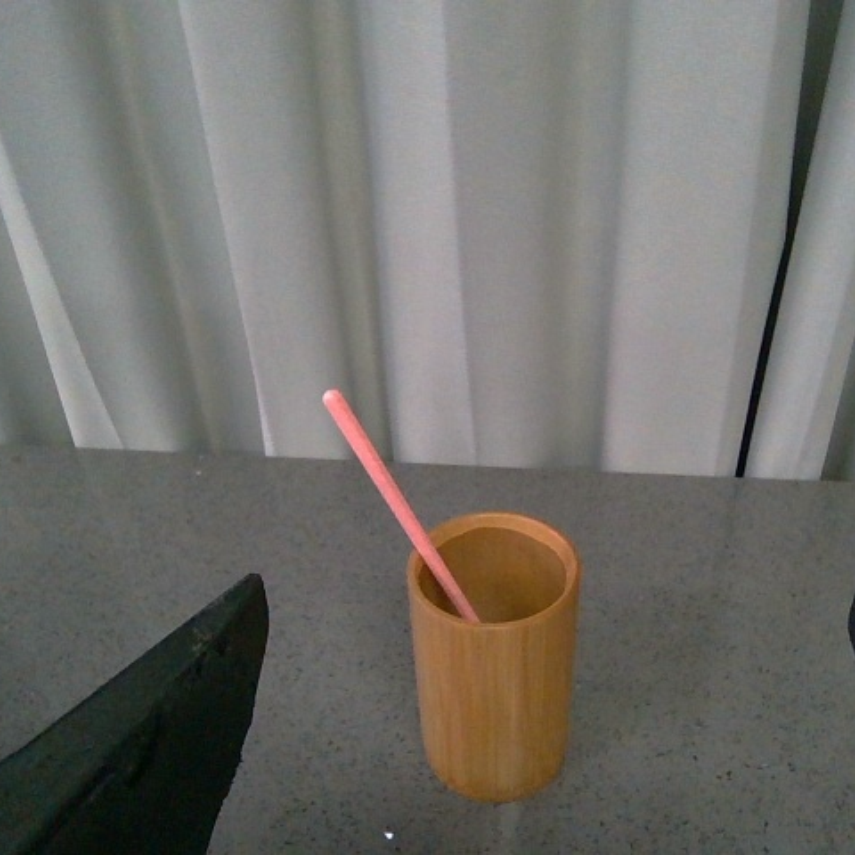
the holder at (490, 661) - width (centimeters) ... 7.5
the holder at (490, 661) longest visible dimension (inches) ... 5.8
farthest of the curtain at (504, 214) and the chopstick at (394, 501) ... curtain
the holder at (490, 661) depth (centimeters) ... 30.4
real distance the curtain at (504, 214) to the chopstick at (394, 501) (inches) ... 11.2
